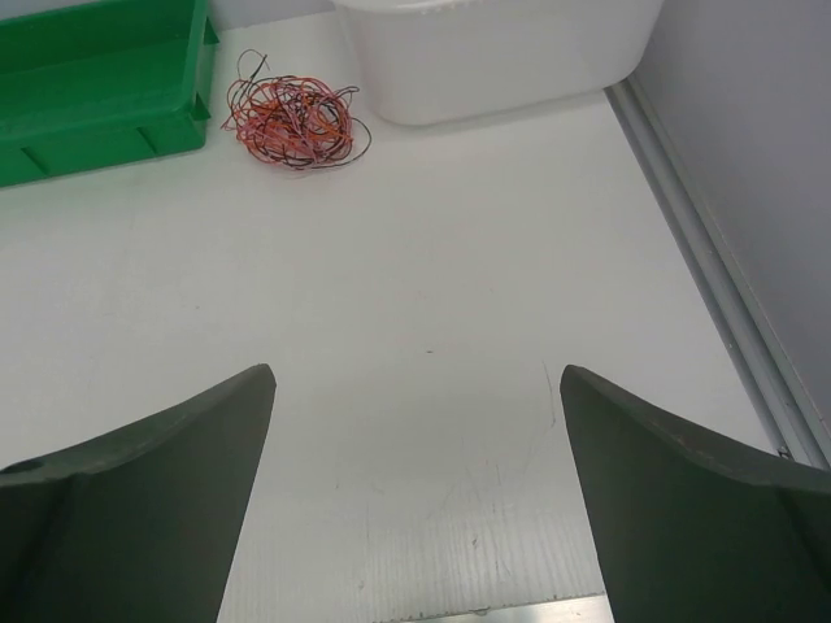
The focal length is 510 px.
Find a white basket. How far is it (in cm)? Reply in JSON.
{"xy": [436, 59], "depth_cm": 45.3}
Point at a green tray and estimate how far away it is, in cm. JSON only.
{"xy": [105, 81], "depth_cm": 64.6}
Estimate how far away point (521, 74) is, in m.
0.485
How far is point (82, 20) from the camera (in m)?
0.632
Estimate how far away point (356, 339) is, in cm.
41.5
